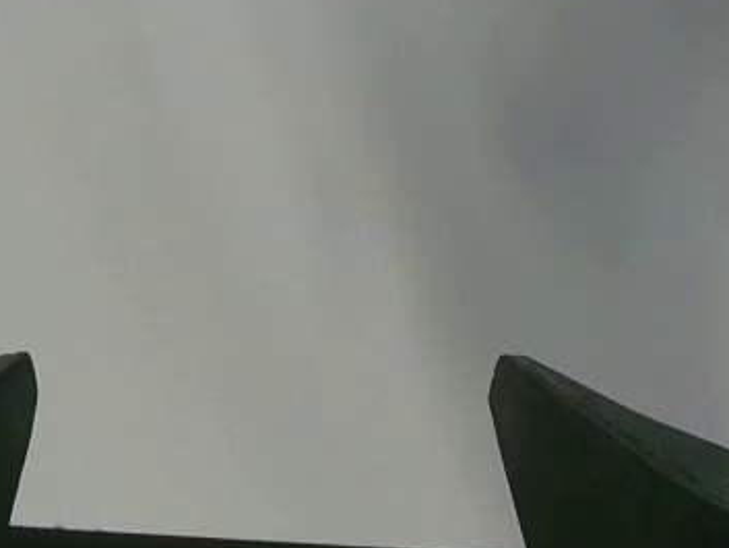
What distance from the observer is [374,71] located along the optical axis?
1.030 feet

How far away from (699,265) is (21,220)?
1.148 feet

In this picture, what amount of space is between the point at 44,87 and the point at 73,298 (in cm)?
11.9

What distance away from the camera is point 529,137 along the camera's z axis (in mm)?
294

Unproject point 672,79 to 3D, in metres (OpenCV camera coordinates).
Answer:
(0.099, -0.063, 0.269)

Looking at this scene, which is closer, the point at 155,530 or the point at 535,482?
the point at 535,482

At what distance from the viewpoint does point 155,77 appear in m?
0.365

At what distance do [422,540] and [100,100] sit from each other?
26.3cm

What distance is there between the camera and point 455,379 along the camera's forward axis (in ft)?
1.102

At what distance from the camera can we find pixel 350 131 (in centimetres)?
32.7

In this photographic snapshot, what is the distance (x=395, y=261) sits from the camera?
13.12 inches

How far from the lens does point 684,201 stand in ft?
0.912

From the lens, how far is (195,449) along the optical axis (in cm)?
41.8

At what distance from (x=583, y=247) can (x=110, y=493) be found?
1.041 feet

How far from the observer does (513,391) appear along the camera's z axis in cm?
14.8

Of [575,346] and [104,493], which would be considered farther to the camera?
[104,493]

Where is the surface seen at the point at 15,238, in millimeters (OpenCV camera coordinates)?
(-209, -20, 444)

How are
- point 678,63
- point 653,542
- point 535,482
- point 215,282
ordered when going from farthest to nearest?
point 215,282, point 678,63, point 535,482, point 653,542

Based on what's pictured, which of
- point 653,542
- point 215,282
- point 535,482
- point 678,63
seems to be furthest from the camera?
point 215,282

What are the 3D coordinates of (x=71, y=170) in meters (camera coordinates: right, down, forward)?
(-0.160, -0.055, 0.407)

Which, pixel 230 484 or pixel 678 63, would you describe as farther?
pixel 230 484

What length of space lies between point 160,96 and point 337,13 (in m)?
0.103

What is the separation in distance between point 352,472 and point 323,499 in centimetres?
2.5
